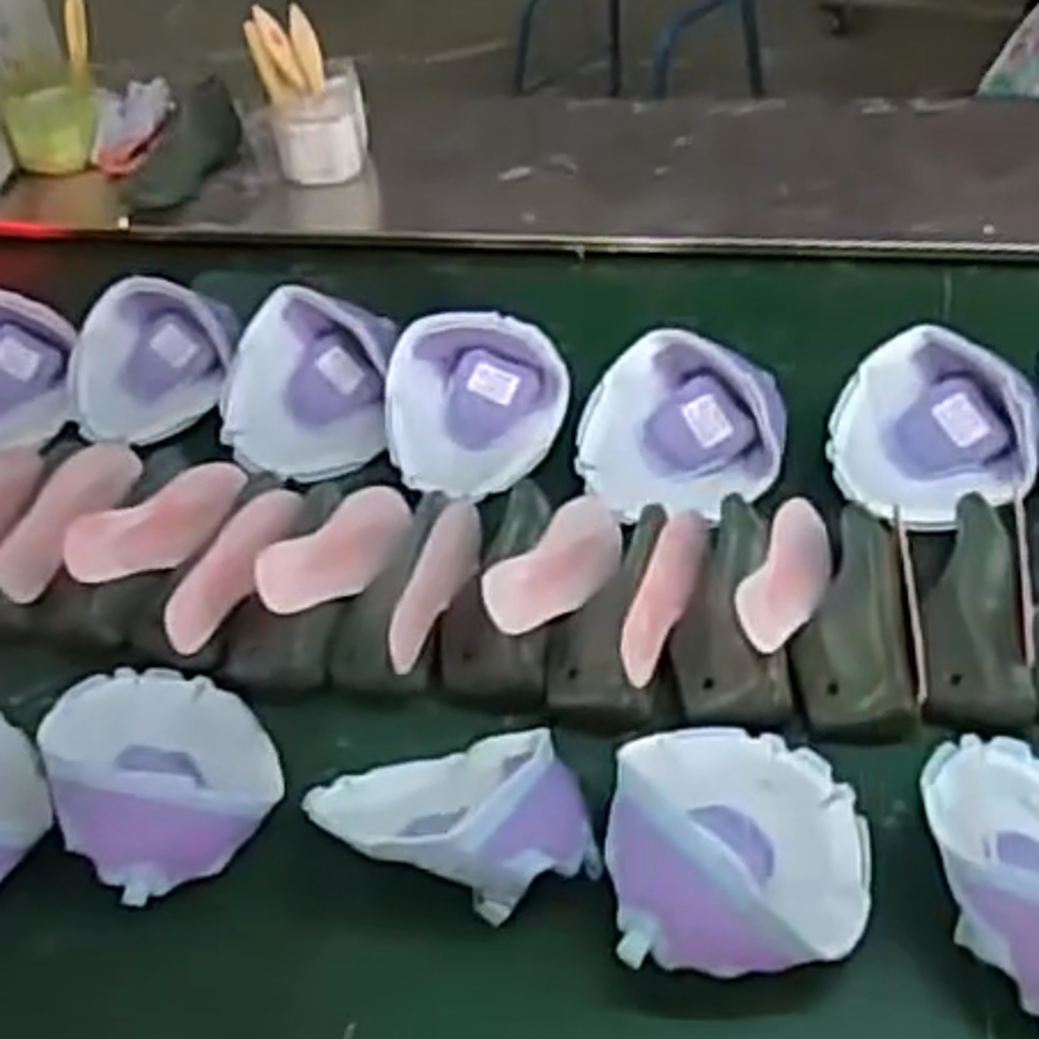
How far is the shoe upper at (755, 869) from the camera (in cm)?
66.8
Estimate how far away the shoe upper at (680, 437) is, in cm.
90.9
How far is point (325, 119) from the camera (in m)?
1.18
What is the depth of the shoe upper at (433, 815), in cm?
69.5
